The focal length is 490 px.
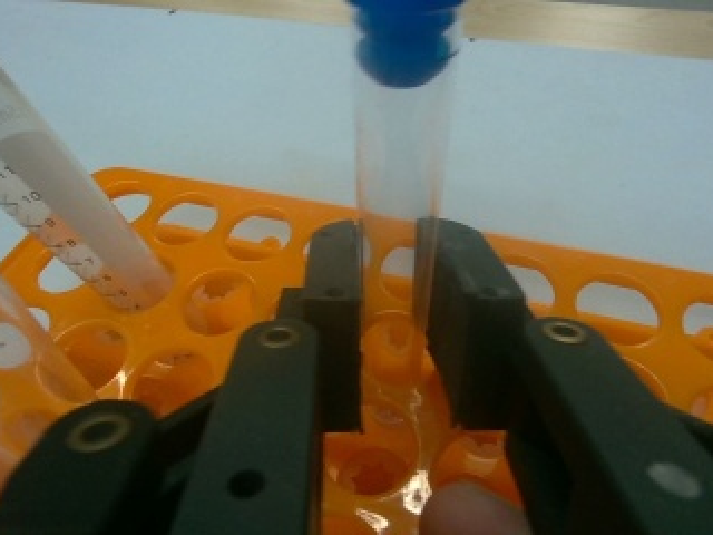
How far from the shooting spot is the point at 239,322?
0.115 metres

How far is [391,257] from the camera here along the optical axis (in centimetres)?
8.2

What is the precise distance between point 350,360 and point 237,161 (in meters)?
0.166

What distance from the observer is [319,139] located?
22.9 centimetres

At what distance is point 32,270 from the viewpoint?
0.127m

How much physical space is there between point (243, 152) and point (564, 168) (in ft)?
0.471

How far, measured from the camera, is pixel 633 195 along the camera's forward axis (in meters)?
0.193

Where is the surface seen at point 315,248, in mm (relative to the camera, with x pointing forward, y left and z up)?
(95, 8, 4)

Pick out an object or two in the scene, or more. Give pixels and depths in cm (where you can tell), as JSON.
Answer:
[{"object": "blue cap", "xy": [406, 47], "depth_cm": 5.3}, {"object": "orange rack", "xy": [600, 306]}]

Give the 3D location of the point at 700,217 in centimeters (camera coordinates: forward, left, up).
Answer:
(18.3, -13.2, 1.9)

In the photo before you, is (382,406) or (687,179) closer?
(382,406)

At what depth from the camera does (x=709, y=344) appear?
0.106 meters

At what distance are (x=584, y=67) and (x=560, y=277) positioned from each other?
7.37 inches

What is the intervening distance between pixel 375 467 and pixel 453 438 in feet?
0.052

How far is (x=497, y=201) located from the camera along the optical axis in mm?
196

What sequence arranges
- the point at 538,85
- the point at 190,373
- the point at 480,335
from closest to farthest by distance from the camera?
the point at 480,335, the point at 190,373, the point at 538,85

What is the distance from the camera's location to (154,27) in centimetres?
31.2

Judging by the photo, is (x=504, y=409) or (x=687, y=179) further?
(x=687, y=179)
